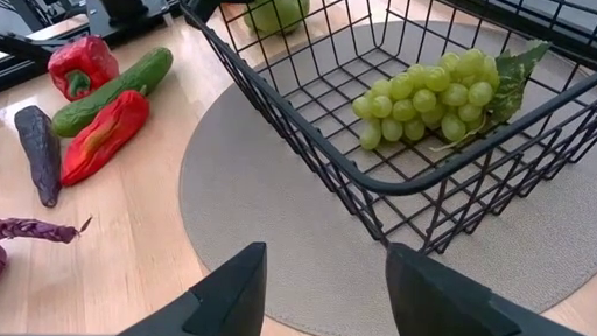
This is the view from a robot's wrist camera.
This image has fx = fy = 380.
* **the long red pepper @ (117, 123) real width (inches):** 1.5
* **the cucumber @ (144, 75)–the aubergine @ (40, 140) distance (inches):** 5.2
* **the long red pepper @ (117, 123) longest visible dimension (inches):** 4.8
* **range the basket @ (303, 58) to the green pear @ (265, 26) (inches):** 2.2
